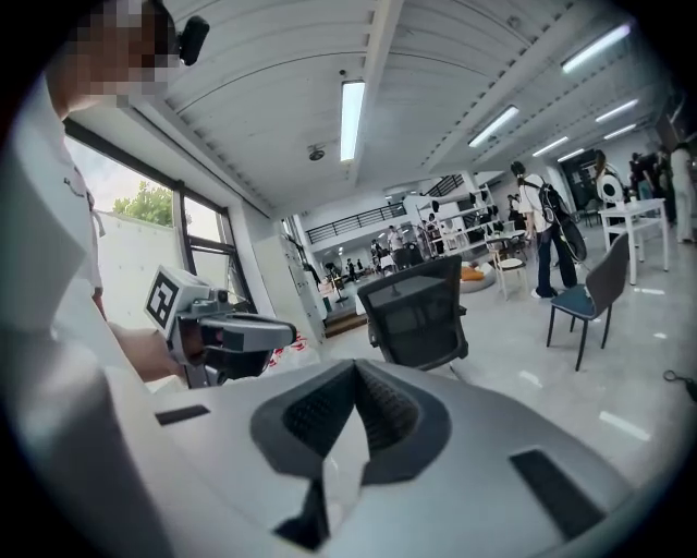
closest to cam between the chair located at <416, 312> and the point at <334, 347>?
the chair located at <416, 312>
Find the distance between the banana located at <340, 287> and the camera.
banana not found
How far away does the point at <488, 288> sit from the point where this was shot?
~2.29 m
